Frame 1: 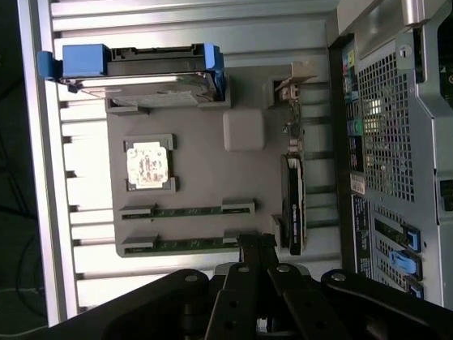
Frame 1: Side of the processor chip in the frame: left.
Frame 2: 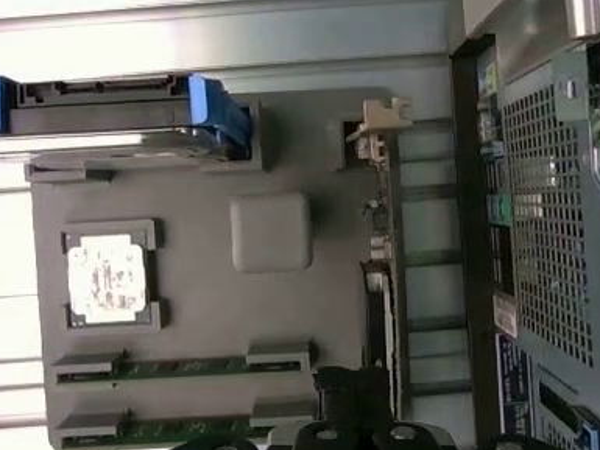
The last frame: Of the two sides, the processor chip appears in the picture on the left.
